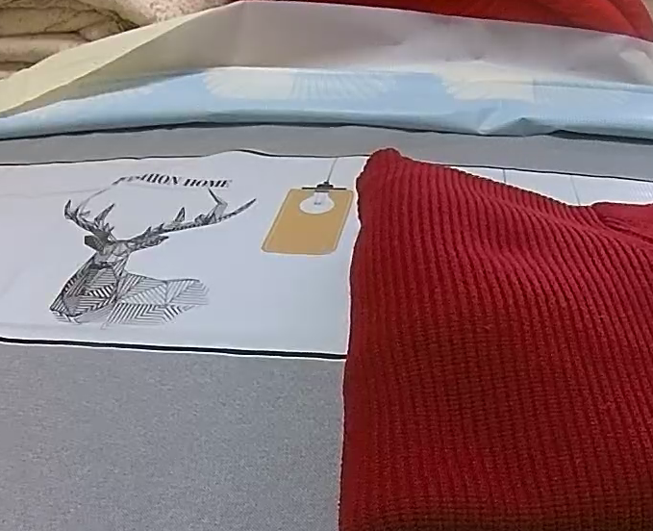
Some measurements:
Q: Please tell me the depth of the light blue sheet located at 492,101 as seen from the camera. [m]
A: 0.818 meters
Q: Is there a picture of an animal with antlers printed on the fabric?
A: Yes, a deer with antlers is printed on it.
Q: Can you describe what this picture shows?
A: A red ribbed knit item lies on a grey and white fabric printed with a deer and a light bulb, with more folded fabrics behind it.
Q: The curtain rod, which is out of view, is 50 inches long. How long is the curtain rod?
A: 50 inches
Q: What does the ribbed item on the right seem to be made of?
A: It seems to be made of knitted yarn.
